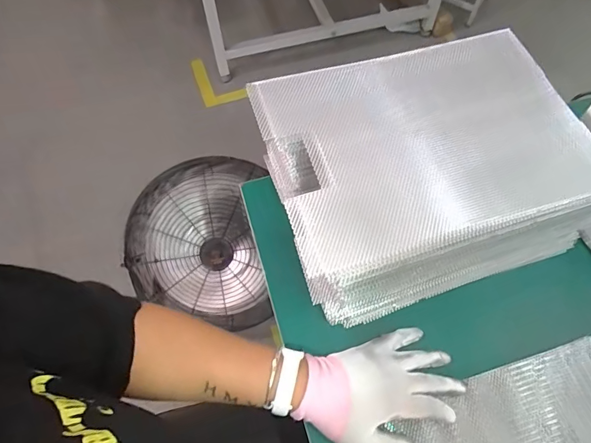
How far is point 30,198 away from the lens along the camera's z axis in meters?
1.751

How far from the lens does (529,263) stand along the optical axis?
0.520 meters

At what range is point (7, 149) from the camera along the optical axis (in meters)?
2.050

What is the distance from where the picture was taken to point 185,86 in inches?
68.13

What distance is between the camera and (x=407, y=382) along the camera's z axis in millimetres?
429

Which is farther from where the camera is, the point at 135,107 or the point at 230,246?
the point at 135,107

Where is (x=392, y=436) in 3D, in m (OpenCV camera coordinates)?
(0.099, 0.219, 0.416)

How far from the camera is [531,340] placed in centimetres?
50.7

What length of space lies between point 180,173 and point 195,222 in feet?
0.418

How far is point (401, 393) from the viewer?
422 mm

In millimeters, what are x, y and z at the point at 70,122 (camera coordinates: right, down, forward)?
(-969, -429, 1831)

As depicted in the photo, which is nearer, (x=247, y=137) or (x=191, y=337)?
(x=191, y=337)

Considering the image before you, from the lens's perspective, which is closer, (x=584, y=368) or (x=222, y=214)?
(x=584, y=368)

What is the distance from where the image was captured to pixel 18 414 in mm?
249

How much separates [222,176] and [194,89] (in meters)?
0.850

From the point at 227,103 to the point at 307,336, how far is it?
51.21 inches

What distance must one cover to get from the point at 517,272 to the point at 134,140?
169.4 centimetres

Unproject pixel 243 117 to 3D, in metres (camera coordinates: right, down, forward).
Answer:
(-0.216, -0.440, 1.741)

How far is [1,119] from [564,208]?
240.4 centimetres

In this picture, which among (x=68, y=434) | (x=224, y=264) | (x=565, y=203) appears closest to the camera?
(x=68, y=434)

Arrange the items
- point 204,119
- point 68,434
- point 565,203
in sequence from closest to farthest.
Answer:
point 68,434
point 565,203
point 204,119

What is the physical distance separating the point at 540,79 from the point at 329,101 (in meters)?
0.249

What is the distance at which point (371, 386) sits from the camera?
0.426m
